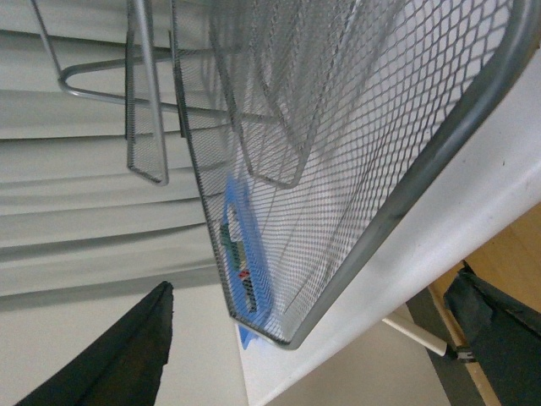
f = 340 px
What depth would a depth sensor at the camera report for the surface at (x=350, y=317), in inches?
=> 12.9 inches
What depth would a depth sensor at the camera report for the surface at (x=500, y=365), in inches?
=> 3.2 inches
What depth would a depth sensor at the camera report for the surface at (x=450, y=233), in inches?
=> 7.8 inches
